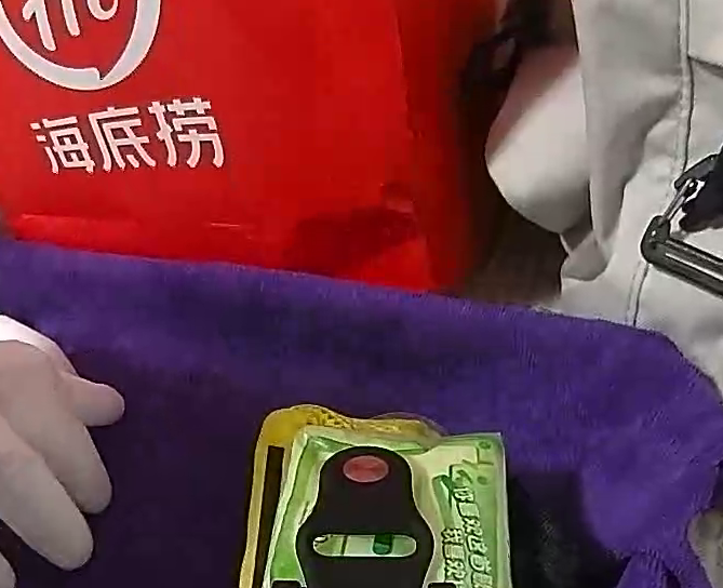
closest to lens, point (x=40, y=455) or point (x=321, y=297): point (x=40, y=455)
point (x=548, y=518) / point (x=321, y=297) distance (inches): 4
depth reading for point (x=144, y=77) (inches): 8
depth reading for point (x=416, y=110) (inches): 8
foreground pick, point (x=548, y=518) vs point (x=163, y=157): point (x=548, y=518)
point (x=163, y=157) distance from point (x=376, y=226) (inches): 3
point (x=376, y=226) range from camera (inches): 9
